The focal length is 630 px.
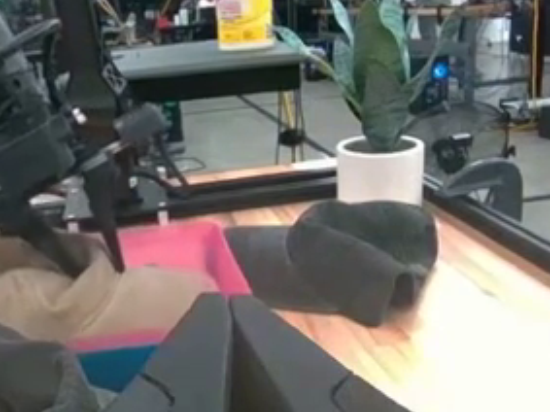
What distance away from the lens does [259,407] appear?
0.080 meters

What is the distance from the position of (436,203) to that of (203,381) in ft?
2.309

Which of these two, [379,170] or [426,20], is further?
[426,20]

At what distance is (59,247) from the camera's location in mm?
414

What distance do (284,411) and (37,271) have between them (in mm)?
386

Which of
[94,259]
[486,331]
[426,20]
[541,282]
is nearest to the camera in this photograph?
[94,259]

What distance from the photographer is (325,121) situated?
3508 mm

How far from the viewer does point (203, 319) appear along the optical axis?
0.298 ft

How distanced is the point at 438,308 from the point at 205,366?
48.0 cm

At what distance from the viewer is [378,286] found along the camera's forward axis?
1.621ft

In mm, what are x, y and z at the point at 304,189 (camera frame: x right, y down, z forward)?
(32, -20, 802)

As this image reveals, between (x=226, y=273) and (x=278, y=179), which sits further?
(x=278, y=179)

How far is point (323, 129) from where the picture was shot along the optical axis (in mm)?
3412

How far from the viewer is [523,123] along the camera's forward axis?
4.201m

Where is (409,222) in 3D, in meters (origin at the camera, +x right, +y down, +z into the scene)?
(0.121, 0.016, 0.611)

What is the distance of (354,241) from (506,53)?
430.8cm

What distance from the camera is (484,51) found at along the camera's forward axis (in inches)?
177.78

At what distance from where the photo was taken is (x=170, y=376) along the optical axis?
72 millimetres

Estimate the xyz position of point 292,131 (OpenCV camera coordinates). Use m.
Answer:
(0.035, -0.179, 1.540)

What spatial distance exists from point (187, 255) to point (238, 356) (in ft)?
1.509

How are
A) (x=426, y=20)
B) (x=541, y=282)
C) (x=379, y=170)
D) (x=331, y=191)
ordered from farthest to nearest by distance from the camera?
(x=426, y=20), (x=331, y=191), (x=379, y=170), (x=541, y=282)

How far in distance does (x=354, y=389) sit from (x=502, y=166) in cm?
71.9

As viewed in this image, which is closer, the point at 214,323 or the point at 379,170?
the point at 214,323
